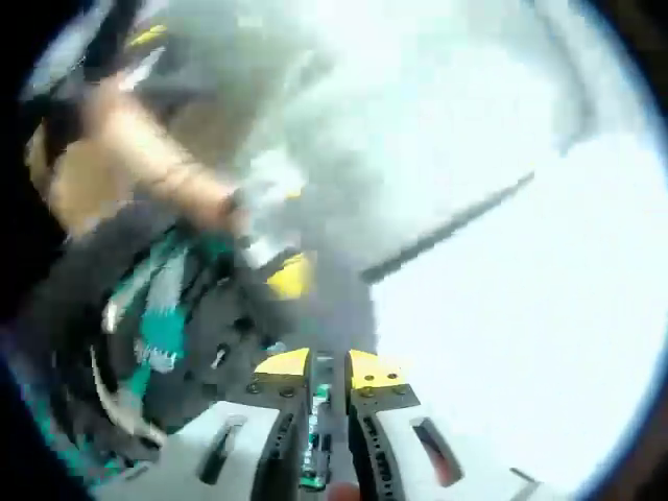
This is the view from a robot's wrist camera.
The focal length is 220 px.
The toolbox located at x=198, y=313 appears at a camera distance of 9.2 inches.
The nearer to the camera, of point x=347, y=249 and point x=309, y=86, is point x=309, y=86.
Relative to the camera, point x=167, y=359 sits at a depth of 6.4 inches.
The depth of point x=225, y=76 is 21.2 inches.
